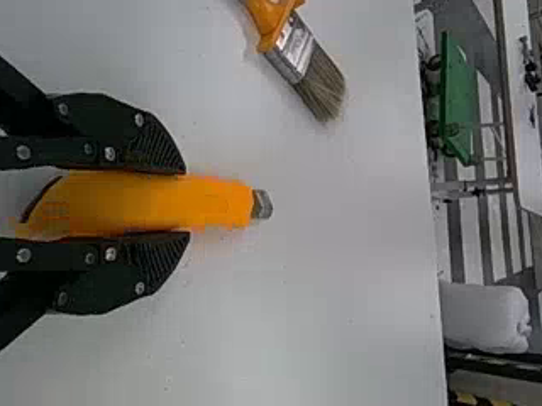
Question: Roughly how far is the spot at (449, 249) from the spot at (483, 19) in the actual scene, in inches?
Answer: about 123.3 inches

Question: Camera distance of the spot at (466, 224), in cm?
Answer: about 300.8 centimeters

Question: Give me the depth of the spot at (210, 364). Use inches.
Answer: about 8.8 inches

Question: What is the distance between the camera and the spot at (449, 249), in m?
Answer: about 2.659 meters

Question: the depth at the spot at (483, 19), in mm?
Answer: about 4112 millimeters

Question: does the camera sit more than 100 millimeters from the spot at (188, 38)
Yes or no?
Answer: yes

